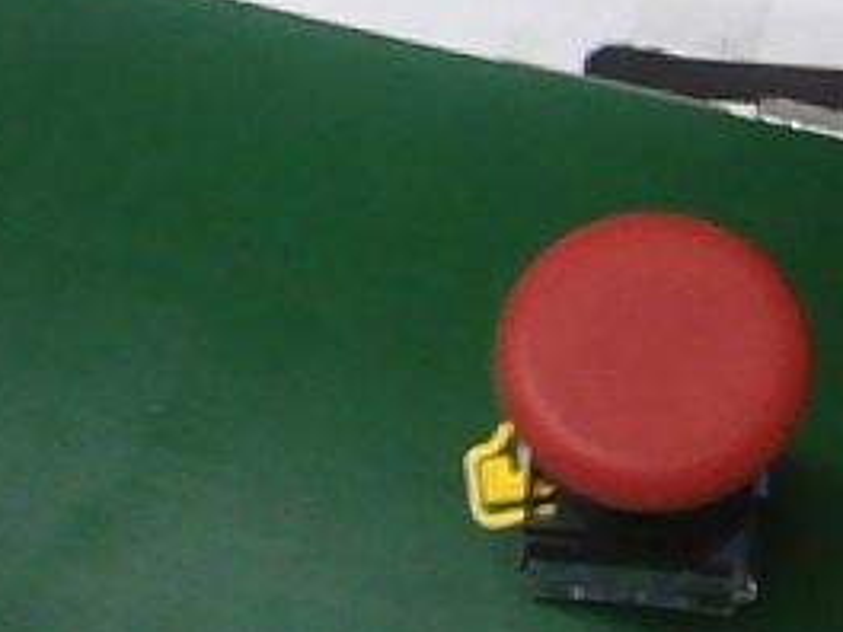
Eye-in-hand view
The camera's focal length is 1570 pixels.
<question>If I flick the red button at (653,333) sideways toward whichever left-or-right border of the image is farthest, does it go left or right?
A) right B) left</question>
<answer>B</answer>
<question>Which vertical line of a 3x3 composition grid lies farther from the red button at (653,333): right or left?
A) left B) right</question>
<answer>A</answer>
